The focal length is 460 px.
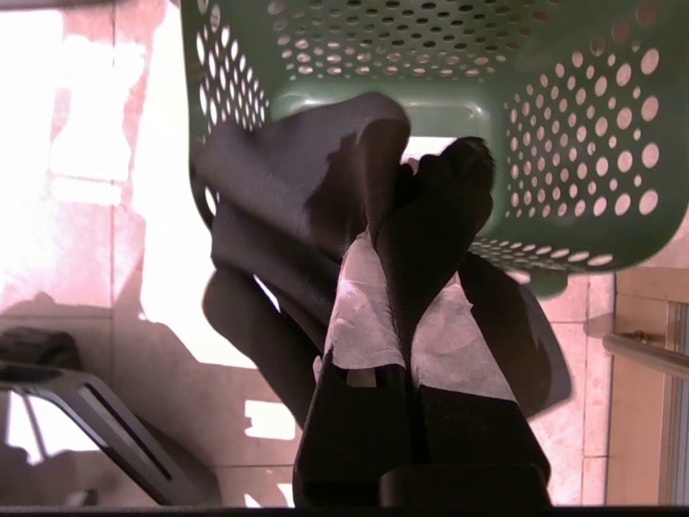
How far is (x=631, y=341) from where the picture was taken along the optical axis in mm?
548

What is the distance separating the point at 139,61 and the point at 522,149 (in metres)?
0.507

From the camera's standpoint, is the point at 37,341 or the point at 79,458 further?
the point at 37,341

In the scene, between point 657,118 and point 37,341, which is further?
point 37,341

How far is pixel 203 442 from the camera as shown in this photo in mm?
632

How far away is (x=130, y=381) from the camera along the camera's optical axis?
623mm

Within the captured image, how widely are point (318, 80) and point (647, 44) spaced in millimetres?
363

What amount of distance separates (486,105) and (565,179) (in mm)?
179

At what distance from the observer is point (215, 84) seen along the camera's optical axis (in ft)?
1.317

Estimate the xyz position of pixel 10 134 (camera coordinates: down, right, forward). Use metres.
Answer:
(-0.160, -0.430, 0.609)

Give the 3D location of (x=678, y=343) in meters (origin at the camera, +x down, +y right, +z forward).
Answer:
(0.104, 0.407, 0.559)

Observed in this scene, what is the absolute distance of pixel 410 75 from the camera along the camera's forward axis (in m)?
0.600

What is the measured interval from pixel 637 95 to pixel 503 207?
9.40 inches

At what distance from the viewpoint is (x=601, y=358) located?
0.676 metres

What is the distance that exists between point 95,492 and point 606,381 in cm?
65.9

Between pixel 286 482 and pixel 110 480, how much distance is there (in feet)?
0.978

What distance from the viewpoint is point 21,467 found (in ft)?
1.295

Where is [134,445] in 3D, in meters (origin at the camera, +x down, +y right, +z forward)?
(0.173, -0.195, 0.437)

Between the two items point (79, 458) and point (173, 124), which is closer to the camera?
point (79, 458)

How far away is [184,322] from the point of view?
2.053 feet

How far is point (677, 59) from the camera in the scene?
1.191 feet
